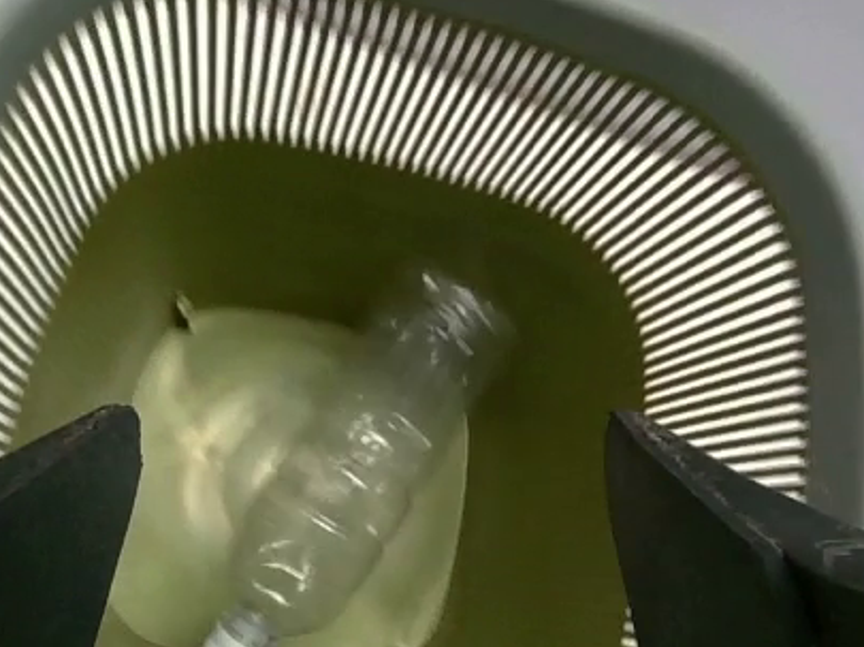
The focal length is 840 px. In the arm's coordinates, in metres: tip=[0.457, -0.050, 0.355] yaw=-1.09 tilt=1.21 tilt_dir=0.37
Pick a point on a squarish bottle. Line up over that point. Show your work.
Squarish bottle: at (321, 519)
Going straight down, the gripper lands at: (231, 545)
Error right in the picture ≈ 0.042 m
Error up in the picture ≈ 0.012 m
Picture right, in the arm's axes = (cos(yaw), sin(yaw)) = (cos(-1.09), sin(-1.09)) = (0.462, -0.887)
Picture up, in the arm's axes = (-sin(yaw), cos(yaw)) = (0.887, 0.462)
Move = error right × picture right + error up × picture up = 0.042 × (0.462, -0.887) + 0.012 × (0.887, 0.462) = (0.030, -0.032) m
Goal = tip + move = (0.457, -0.050) + (0.030, -0.032) = (0.487, -0.082) m
Distance to move = √(0.030² + (-0.032)²) = 0.044 m
Lined up to begin with (within 0.02 m)? 0.044 ≥ 0.02, so no
